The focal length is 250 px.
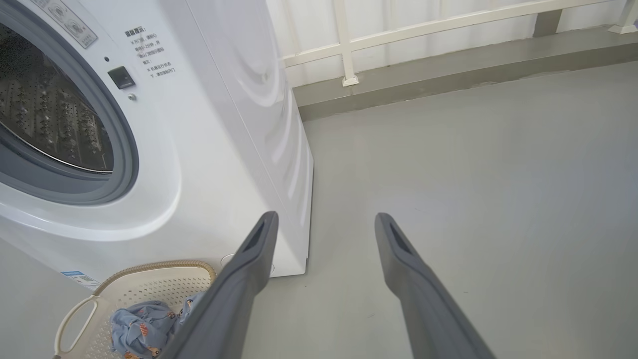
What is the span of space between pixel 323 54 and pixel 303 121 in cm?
30.1

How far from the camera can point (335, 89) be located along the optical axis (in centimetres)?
113.9

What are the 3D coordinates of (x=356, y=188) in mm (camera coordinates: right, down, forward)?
(107, 31, 722)

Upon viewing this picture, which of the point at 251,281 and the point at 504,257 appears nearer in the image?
the point at 251,281

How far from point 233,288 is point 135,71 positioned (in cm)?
30.4

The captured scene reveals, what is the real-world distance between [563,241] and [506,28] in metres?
1.064

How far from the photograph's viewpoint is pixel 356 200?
2.255 feet

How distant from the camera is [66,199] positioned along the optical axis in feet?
1.355

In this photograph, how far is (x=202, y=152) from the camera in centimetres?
33.2

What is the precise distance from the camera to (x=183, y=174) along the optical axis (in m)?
0.356

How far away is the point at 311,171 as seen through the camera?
0.793 metres

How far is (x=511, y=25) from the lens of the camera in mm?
1067

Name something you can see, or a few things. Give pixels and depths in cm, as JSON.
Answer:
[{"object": "washing machine", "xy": [224, 124], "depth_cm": 31.5}]

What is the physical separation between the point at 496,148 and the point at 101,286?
101.3cm

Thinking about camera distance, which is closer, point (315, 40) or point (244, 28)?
point (244, 28)

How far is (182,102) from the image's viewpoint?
289mm

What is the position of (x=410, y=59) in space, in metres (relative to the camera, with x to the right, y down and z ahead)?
(0.446, -0.581, 1.213)

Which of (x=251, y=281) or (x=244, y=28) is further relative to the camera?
(x=244, y=28)
